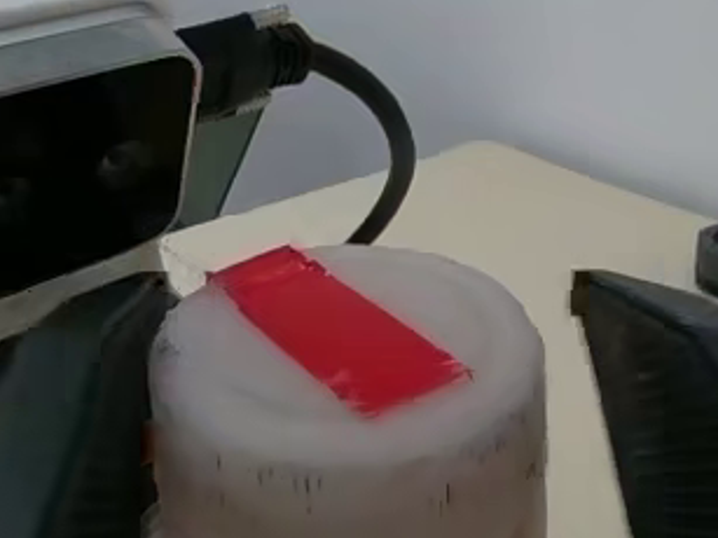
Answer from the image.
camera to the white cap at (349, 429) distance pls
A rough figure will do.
8 cm

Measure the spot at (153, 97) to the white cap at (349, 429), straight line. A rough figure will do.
7 cm

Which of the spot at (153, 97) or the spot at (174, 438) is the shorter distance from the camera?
The spot at (174, 438)

